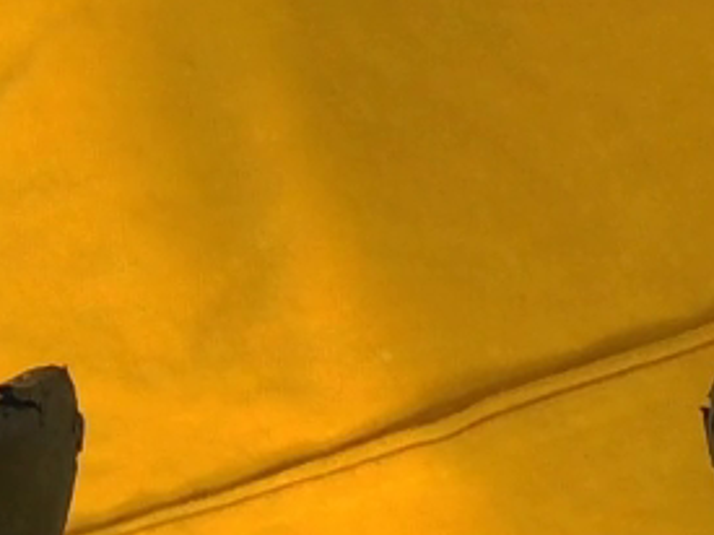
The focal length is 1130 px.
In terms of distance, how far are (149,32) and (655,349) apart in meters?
0.113

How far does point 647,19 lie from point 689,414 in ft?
0.246

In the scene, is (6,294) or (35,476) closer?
(35,476)

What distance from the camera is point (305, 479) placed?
0.782 feet

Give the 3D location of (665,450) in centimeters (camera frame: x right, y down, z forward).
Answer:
(6.0, 3.5, 21.6)

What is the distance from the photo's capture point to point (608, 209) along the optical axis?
202 mm

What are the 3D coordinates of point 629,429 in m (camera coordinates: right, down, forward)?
(0.053, 0.031, 0.216)

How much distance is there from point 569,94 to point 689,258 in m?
0.037

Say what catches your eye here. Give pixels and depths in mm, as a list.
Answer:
- mustard shirt (196, 9): 210 mm

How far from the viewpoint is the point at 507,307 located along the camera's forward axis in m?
0.215

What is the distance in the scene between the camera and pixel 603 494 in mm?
222

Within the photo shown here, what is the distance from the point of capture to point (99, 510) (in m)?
0.258

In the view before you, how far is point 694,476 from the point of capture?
0.216 metres

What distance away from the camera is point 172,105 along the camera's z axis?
218 millimetres

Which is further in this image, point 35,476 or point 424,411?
point 424,411

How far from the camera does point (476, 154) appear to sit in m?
0.206

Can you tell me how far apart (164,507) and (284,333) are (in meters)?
0.054

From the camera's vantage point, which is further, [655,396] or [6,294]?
[6,294]
